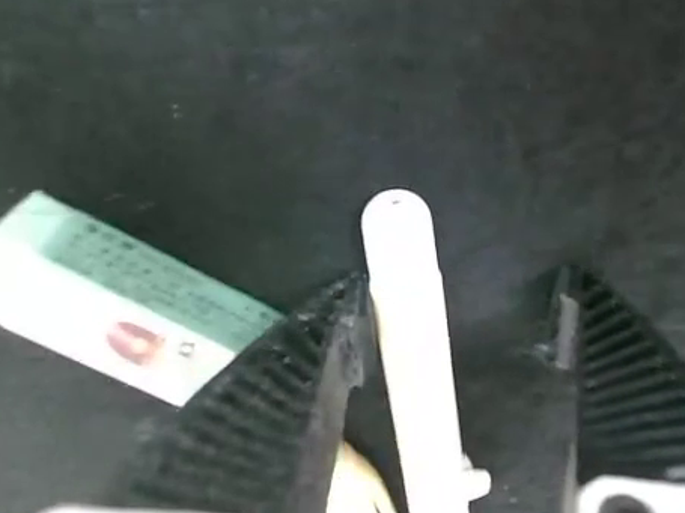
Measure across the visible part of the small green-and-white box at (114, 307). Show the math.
Physical size ≈ 2.2 cm
Edge pixels: (87, 364), (145, 244)
Size in the image = sqrt((145 - 87)^2 + (364 - 244)^2) = 133 px
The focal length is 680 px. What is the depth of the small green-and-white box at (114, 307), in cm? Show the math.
Depth = focal length * physical size / size in the image = 680 * 2.2 / 133 = 11.2 cm
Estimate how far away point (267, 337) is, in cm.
10.9
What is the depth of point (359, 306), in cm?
11.9
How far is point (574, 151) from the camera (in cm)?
11.3
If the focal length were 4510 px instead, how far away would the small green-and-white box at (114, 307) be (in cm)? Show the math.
Depth = focal length * physical size / size in the image = 4510 * 2.2 / 133 = 74.6 cm
